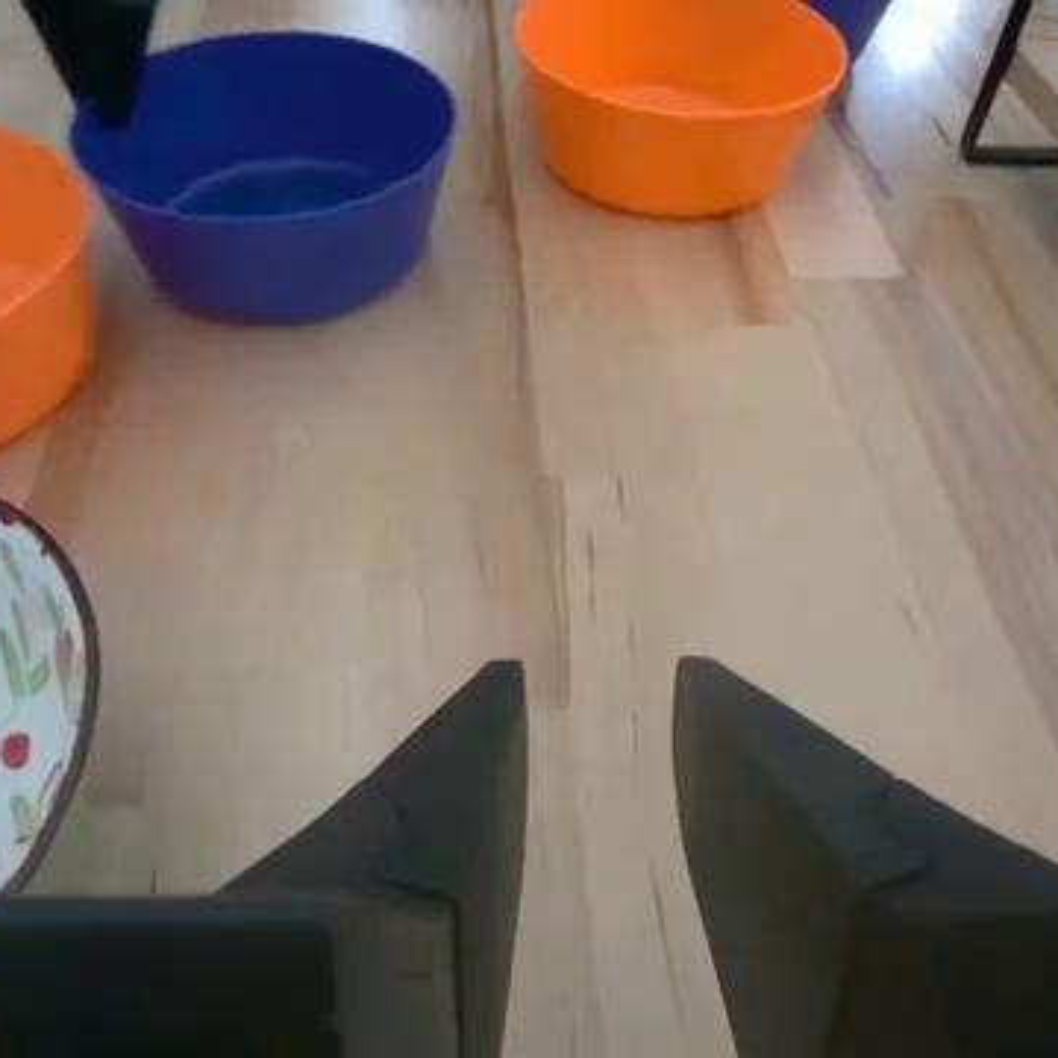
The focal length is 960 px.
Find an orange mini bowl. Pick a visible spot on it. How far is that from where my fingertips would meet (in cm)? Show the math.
Where the fingertips would meet: at (611, 702), depth ≈ 10.9 cm
Orange mini bowl: at (686, 86), depth ≈ 39.2 cm
Ahead = object depth - fingertip depth = 39.2 - 10.9 = 28.3 cm
Right of the fingertips ≈ 5.8 cm
Down from the fingertips ≈ -20.4 cm
Total distance = sqrt(ahead^2 + right^2 + down^2) = sqrt(28.3^2 + 5.8^2 + (-20.4)^2) = 35.4 cm
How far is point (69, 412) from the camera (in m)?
0.27
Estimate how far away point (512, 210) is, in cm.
34.5
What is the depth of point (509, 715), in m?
0.09
